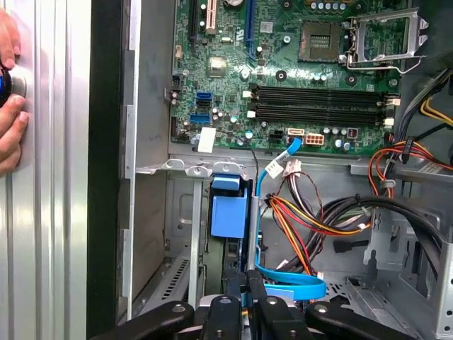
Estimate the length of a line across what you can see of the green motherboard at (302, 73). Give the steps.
Physical size ~ 24.3 cm
Edges: (173, 67), (398, 78)
Size in the image = sqrt((398 - 173)**2 + (78 - 67)**2) = 225 px
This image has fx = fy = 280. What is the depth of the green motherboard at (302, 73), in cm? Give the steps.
Distance from the camera = focal length * physical size / size in the image = 280 * 24.3 / 225 = 30.2 cm
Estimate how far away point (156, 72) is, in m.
0.271
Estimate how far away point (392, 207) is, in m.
0.247
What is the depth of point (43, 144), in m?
0.350
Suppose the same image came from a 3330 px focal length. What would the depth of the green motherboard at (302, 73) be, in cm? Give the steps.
Distance from the camera = focal length * physical size / size in the image = 3330 * 24.3 / 225 = 359.6 cm
